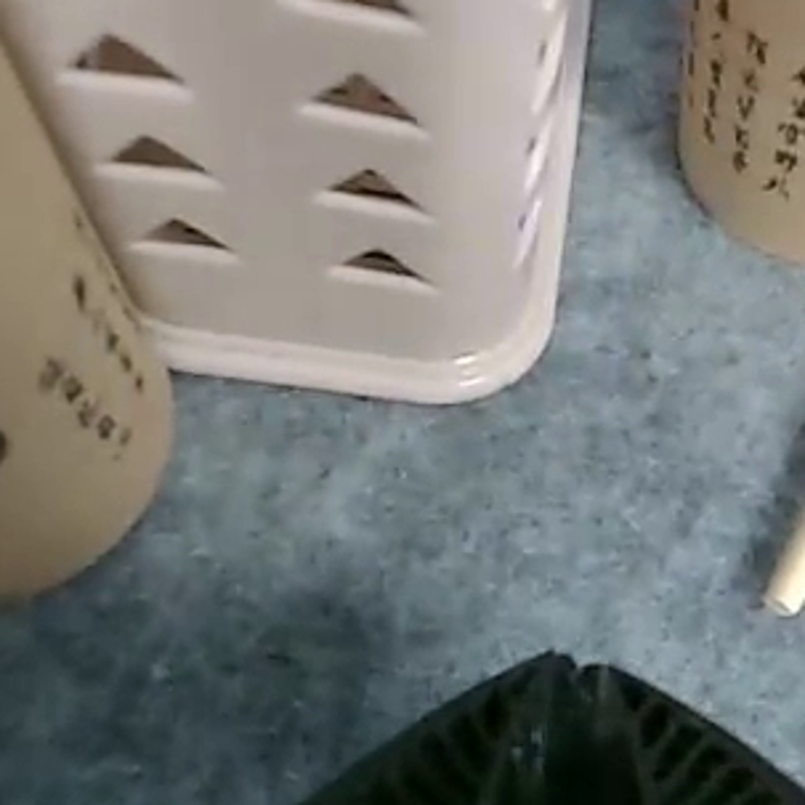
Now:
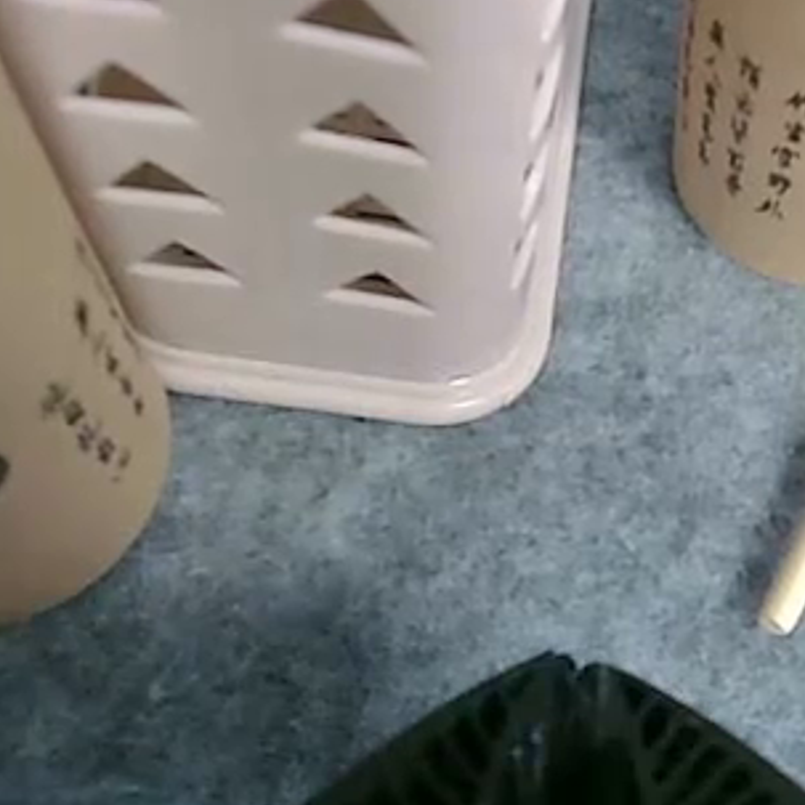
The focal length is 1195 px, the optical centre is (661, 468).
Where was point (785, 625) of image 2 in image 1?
[790, 606]
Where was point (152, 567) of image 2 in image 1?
[154, 547]
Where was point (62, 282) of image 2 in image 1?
[59, 258]
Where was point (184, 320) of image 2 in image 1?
[185, 297]
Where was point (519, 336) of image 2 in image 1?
[523, 314]
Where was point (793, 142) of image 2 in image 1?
[799, 118]
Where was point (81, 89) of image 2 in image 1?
[78, 62]
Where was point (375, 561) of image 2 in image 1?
[379, 542]
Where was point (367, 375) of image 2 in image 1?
[370, 355]
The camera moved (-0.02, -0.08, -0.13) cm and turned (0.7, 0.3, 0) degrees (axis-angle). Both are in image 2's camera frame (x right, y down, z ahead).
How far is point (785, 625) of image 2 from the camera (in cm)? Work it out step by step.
Same point in image 1: (790, 606)
Lens distortion: small
With the camera's turn undone = (790, 606) rotated by (-0.7, -0.3, 0) degrees = (784, 621)
Parallax in y = 621 - 625 = -4 px, too small to triangulate
Estimated depth ≈ 17.2 cm
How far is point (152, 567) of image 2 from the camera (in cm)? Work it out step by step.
Same point in image 1: (154, 547)
Lens distortion: small
With the camera's turn undone = (154, 547) rotated by (-0.7, -0.3, 0) degrees = (146, 562)
Parallax in x = 146 - 152 = -6 px, too small to triangulate
Estimated depth ≈ 16.8 cm
